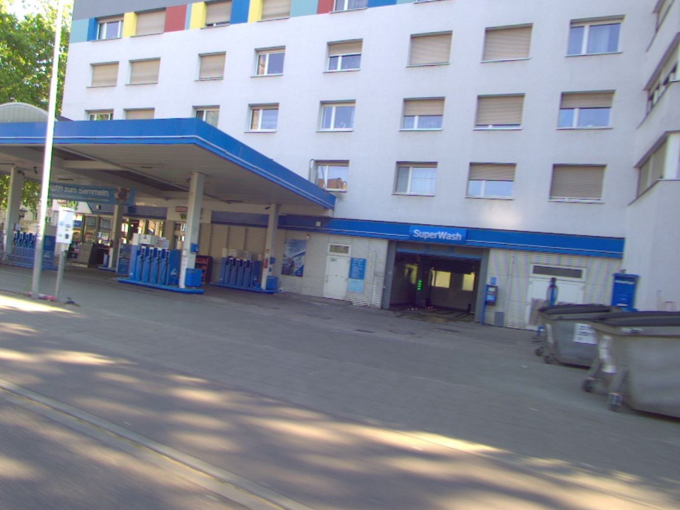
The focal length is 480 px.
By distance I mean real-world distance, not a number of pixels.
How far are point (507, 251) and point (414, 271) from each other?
991 cm

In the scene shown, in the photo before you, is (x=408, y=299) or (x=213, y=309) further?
(x=408, y=299)

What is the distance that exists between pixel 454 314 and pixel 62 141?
799 inches

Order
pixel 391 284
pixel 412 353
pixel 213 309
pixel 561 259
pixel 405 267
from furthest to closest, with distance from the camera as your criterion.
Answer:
1. pixel 405 267
2. pixel 391 284
3. pixel 561 259
4. pixel 213 309
5. pixel 412 353

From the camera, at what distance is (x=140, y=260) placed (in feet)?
59.3

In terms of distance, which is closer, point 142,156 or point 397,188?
point 142,156

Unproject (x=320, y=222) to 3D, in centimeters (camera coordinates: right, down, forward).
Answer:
(-97, -152, 2342)

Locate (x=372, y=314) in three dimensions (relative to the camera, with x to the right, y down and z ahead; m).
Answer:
(1.28, 2.31, 19.60)

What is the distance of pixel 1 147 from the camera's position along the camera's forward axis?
57.1ft

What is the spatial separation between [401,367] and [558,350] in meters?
5.40

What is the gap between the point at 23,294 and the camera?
1021 centimetres

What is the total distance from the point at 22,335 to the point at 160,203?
69.9 feet

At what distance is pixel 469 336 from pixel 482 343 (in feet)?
5.67

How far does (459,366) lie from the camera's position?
9.07 m

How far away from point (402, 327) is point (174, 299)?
7.52 metres

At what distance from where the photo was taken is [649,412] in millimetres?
6671

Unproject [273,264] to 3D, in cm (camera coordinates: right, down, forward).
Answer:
(-334, 44, 2380)

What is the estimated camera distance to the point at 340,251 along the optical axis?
76.3 ft

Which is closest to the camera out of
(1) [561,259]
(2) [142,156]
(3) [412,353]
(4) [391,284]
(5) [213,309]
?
(3) [412,353]

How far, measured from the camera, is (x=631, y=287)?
54.4 ft

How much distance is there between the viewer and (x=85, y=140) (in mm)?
14290

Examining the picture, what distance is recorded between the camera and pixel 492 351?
41.9 feet

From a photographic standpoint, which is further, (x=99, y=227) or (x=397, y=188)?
(x=99, y=227)
